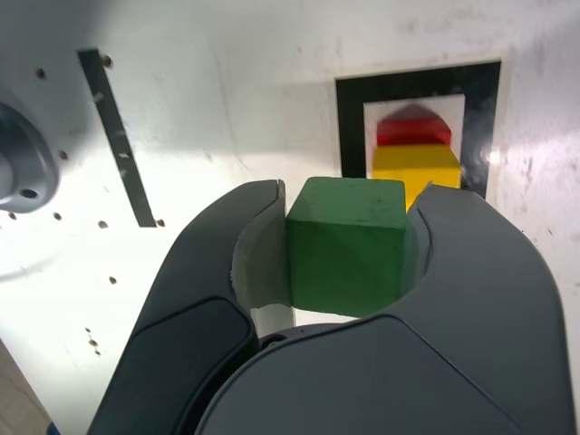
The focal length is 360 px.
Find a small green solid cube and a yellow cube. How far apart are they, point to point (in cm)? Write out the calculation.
Small green solid cube: at (345, 222), depth ~ 10.6 cm
Yellow cube: at (420, 165), depth ~ 16.9 cm
Difference across the image ~ 5.3 cm
Depth difference = 16.9 - 10.6 = 6.3 cm
Total distance = sqrt(difference across the image**2 + depth difference**2) = sqrt(5.3**2 + 6.3**2) = 8.2 cm
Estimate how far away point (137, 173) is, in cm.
29.9
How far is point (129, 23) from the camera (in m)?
0.244
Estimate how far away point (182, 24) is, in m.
0.236
